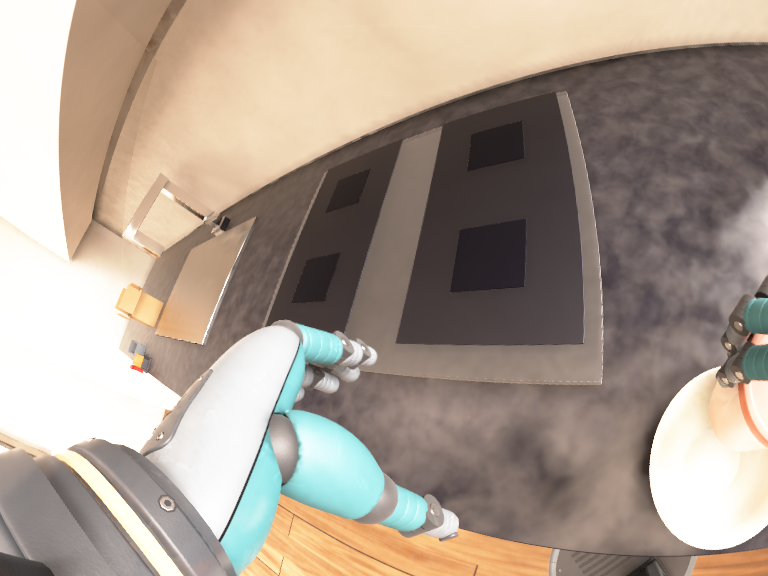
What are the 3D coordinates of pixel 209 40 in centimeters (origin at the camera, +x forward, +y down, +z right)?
(58.6, -60.6, -42.7)

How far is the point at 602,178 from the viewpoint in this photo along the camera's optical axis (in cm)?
37.3

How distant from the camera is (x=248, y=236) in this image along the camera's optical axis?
99.4 cm

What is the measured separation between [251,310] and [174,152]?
2.536 feet

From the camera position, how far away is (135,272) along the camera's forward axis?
6.705ft

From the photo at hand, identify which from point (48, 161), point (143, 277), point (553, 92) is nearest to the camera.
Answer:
point (553, 92)

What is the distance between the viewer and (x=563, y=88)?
48.9cm

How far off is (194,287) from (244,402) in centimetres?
122.5

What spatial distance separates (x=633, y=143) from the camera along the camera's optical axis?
0.359 meters

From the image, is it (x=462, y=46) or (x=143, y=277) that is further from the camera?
(x=143, y=277)

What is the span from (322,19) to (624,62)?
0.610m

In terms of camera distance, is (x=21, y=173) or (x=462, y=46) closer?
(x=462, y=46)

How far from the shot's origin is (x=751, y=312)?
0.302 feet

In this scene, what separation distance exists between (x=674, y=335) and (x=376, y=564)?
4.775ft

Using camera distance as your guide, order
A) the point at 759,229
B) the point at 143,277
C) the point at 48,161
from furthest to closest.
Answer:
the point at 143,277 > the point at 48,161 > the point at 759,229

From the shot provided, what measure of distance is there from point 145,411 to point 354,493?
3998 millimetres

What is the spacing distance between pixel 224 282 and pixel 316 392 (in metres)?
0.589

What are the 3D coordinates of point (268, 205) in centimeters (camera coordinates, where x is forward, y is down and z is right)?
(102.6, -26.8, -37.6)

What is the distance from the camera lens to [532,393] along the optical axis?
32.0cm

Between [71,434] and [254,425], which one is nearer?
[254,425]

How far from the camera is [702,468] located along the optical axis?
0.167 metres

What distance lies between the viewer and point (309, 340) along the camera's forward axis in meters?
0.146

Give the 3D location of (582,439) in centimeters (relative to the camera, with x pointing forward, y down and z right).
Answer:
(26.5, 14.8, 19.4)
